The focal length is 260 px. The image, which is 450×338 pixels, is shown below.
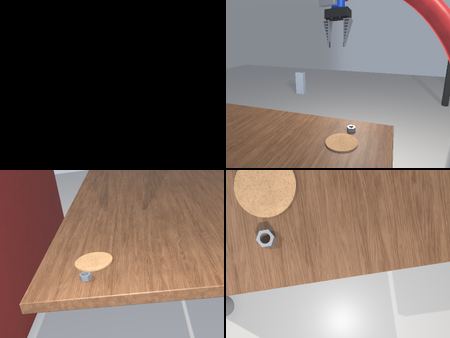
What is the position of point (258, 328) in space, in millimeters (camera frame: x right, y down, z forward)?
(-341, 317, 1054)

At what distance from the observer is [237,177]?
412mm

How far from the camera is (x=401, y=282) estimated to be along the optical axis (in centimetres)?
107.0

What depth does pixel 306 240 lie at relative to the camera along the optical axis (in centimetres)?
41.3

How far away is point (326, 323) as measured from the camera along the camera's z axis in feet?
3.474

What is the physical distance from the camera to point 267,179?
1.352 feet

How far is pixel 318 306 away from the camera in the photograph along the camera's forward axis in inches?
41.79

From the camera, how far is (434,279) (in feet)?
3.516

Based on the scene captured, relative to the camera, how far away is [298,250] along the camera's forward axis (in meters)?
0.412

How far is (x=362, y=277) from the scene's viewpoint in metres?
1.069

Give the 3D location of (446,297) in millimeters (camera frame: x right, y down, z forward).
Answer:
(437, 179, 1069)
